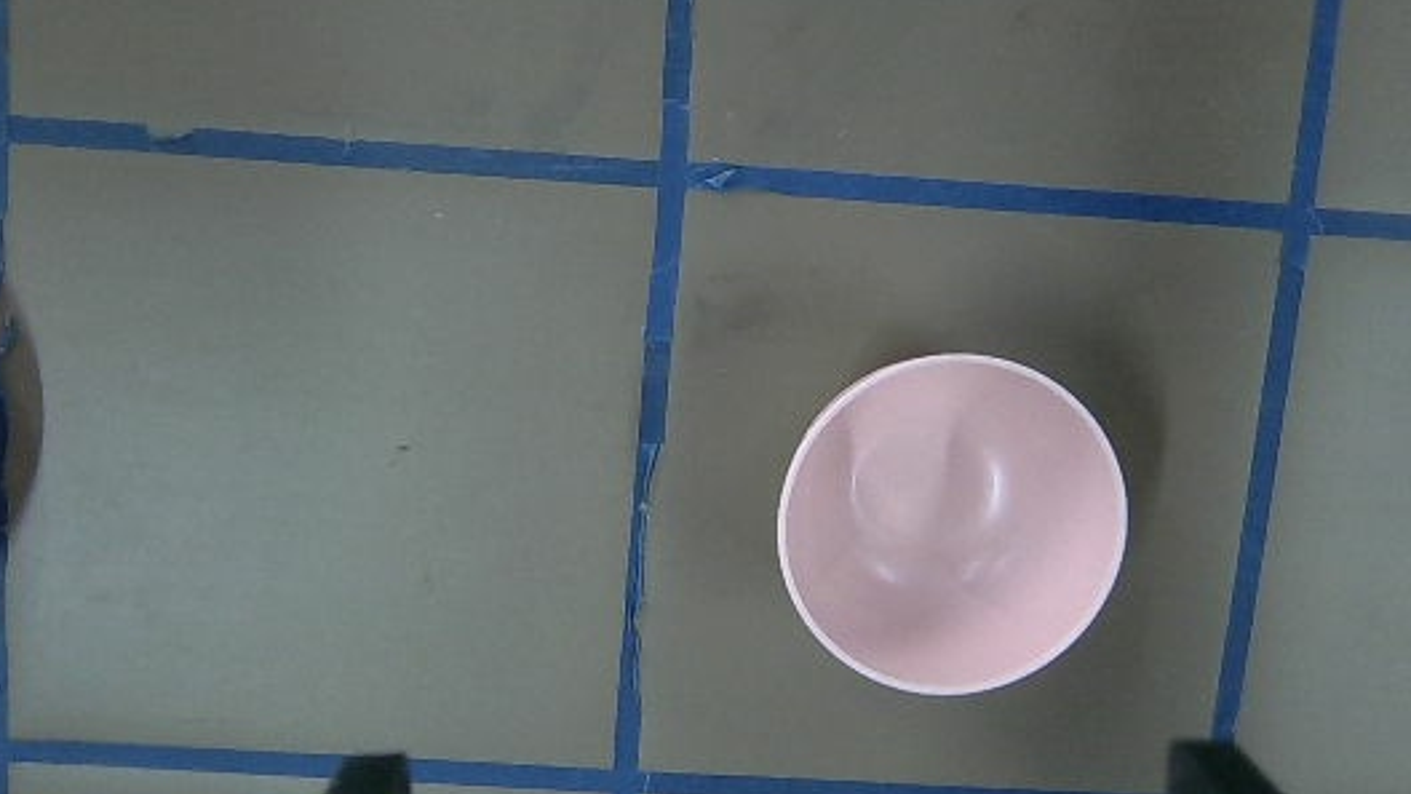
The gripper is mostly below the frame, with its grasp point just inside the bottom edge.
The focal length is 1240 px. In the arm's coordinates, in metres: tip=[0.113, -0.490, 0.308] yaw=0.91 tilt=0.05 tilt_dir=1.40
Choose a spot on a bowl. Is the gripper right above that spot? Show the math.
Bowl: at (955, 506)
Going straight down, the gripper lands at: (694, 417)
Offset right in the image ≈ 0.098 m
Offset up in the image ≈ -0.037 m
Image right, in the arm's axes = (cos(yaw), sin(yaw)) = (cos(0.91), sin(0.91)) = (0.614, 0.790)
Image up, in the arm's axes = (-sin(yaw), cos(yaw)) = (-0.790, 0.614)
Move = offset right × image right + offset up × image up = 0.098 × (0.614, 0.790) + (-0.037) × (-0.790, 0.614) = (0.089, 0.055) m
New position = tip + move = (0.113, -0.490) + (0.089, 0.055) = (0.202, -0.435) m
Distance to move = √(0.089² + 0.055²) = 0.105 m
Lined up (within 0.02 m)? 0.105 ≥ 0.02, so no
